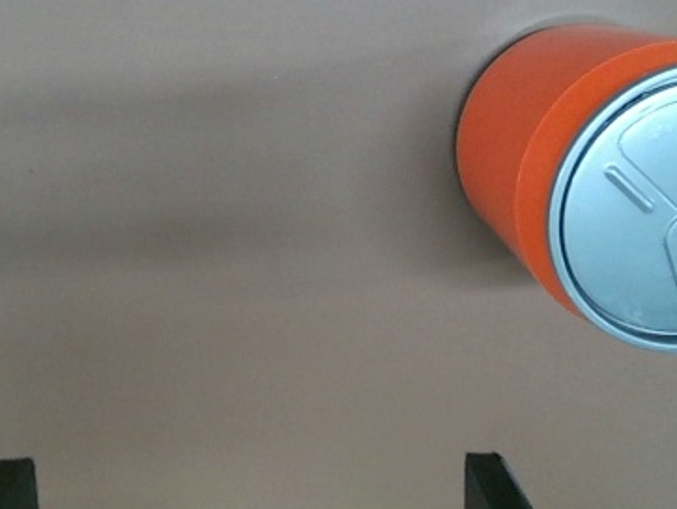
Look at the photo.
<question>What's the depth to pixel (288, 208)? Answer in a sentence.</question>
<answer>In this image, the depth of pixel (288, 208) is roughly 601 mm.</answer>
<question>Does pixel (554, 231) lie farther from the camera than pixel (23, 32)?</question>
<answer>No.</answer>
<question>What's the 3D distance pixel (489, 72) to pixel (374, 75)? Answer in a sentence.</question>
<answer>A straight line from pixel (489, 72) to pixel (374, 75) would be 87 mm long.</answer>
<question>Compute the norm of the vector from pixel (232, 347) to pixel (23, 32). Answer in a sentence.</question>
<answer>The actual distance between pixel (232, 347) and pixel (23, 32) is close to 313 mm.</answer>
